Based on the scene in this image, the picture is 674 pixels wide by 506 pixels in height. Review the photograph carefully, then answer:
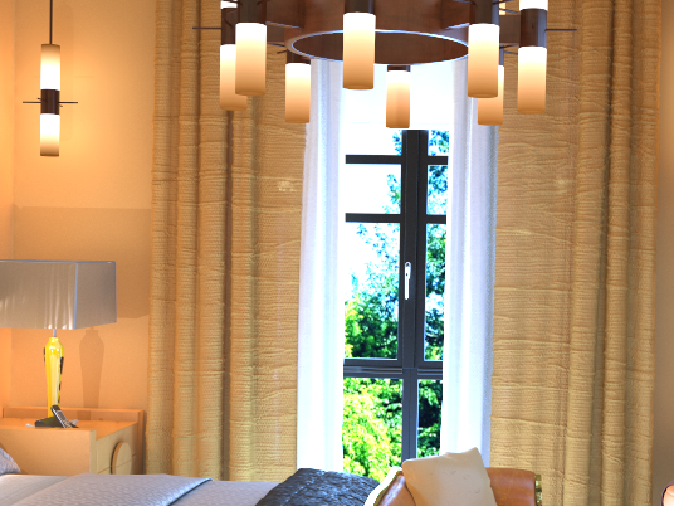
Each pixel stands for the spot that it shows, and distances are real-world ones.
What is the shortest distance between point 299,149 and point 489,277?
1099 millimetres

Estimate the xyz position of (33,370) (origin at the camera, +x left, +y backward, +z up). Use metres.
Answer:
(1.53, -5.78, -0.60)

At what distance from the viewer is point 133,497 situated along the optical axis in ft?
13.2

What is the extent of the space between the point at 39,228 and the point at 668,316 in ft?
10.3

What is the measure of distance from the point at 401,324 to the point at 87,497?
2177 mm

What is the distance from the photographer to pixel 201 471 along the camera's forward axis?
5393 mm

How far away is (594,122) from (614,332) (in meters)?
0.98

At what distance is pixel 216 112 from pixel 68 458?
1.73 metres

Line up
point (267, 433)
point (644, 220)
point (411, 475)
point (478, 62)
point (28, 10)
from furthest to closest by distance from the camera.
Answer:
point (28, 10) → point (267, 433) → point (644, 220) → point (411, 475) → point (478, 62)

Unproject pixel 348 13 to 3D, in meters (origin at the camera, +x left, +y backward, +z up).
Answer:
(-0.03, -3.07, 0.65)

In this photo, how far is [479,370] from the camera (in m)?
5.24

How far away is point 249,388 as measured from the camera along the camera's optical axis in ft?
17.7

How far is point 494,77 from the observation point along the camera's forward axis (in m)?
3.15

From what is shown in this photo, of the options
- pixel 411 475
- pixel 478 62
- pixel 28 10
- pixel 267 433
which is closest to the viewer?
pixel 478 62

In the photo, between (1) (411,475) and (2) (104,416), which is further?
(2) (104,416)

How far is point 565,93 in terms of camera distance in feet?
17.0

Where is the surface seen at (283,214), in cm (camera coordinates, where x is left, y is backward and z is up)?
(25, -540, 18)

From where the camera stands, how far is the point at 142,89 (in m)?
5.68

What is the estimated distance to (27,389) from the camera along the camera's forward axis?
578 cm

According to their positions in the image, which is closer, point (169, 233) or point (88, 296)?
point (88, 296)

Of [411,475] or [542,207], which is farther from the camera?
[542,207]

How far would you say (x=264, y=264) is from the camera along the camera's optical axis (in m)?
5.42

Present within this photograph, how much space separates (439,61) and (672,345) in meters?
2.22
